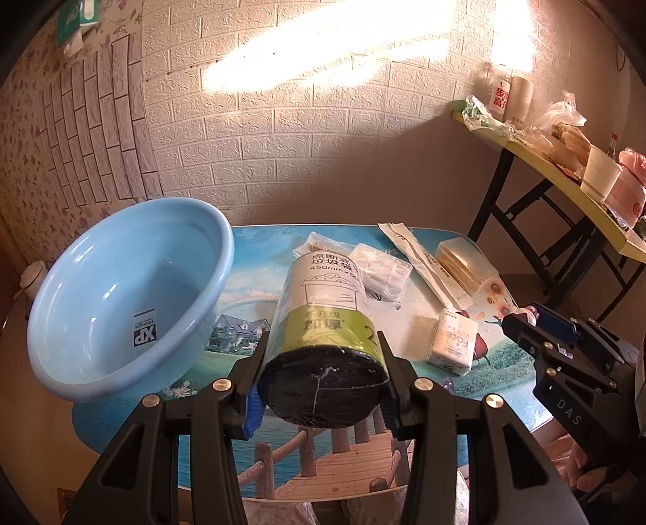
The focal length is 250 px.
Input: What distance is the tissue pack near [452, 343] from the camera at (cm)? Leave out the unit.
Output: 22.0
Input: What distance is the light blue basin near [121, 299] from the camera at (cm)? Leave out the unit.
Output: 25.2
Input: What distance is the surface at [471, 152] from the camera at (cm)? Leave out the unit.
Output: 62.1
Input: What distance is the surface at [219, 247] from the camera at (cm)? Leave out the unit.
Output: 19.9
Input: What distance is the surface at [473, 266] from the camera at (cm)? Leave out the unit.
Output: 29.9
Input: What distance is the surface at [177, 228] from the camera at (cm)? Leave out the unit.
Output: 26.4
